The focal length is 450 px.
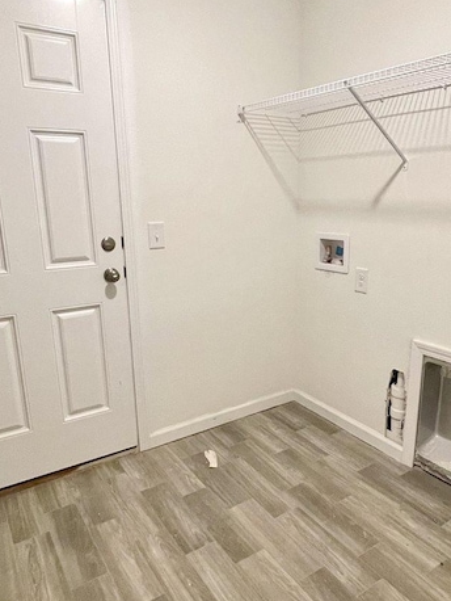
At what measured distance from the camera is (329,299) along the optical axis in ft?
8.09

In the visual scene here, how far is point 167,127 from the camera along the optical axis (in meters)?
2.15

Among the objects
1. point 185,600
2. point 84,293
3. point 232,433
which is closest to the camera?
point 185,600

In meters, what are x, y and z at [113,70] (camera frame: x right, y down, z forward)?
(-0.47, -0.97, 1.97)

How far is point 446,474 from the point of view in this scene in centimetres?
197

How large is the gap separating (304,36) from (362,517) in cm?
237

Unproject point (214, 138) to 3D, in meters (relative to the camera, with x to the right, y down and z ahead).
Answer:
(-0.05, -0.80, 2.28)

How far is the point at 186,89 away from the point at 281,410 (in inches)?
72.0

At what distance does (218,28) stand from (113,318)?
4.80ft

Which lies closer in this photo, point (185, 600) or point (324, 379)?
point (185, 600)

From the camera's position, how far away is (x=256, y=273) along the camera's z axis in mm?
2535

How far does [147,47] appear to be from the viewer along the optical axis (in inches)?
80.5

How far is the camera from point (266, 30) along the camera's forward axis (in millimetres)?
2330

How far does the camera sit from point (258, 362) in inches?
105

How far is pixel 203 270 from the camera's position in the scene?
2363 millimetres

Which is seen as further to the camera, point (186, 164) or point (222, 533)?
point (186, 164)

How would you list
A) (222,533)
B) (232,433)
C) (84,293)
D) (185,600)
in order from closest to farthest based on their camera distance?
(185,600) < (222,533) < (84,293) < (232,433)

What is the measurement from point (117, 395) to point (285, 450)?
893mm

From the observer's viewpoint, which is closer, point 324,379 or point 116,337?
point 116,337

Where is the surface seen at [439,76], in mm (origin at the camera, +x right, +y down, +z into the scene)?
(829, -855, 1715)

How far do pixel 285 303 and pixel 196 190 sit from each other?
0.86 metres

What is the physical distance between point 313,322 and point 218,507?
1.17 meters

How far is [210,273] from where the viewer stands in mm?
2386
